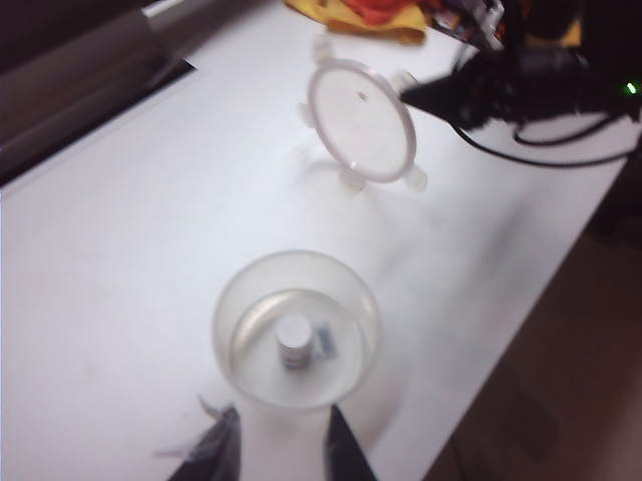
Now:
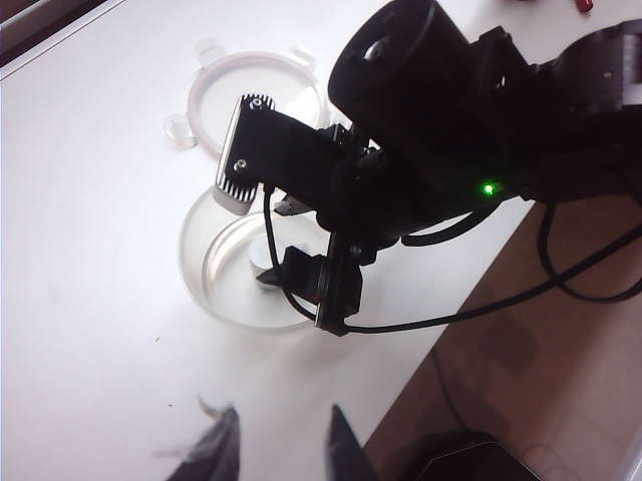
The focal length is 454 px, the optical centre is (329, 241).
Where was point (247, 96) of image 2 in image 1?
moved
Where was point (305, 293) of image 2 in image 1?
moved
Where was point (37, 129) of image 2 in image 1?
[87, 206]
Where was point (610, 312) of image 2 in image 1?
[633, 397]
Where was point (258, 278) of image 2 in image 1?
[283, 356]
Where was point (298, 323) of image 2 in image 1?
[320, 405]
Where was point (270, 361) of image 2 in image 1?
[292, 441]
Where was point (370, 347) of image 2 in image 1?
[392, 430]
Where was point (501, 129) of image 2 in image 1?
moved
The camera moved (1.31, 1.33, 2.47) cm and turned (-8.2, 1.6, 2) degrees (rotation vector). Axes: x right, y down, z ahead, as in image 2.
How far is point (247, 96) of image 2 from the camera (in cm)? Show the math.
In image 1: it moved, so can't triangulate
Depth by eye ≈ 26.5 cm
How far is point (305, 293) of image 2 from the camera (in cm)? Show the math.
In image 1: it moved, so can't triangulate
Depth by eye ≈ 28.1 cm
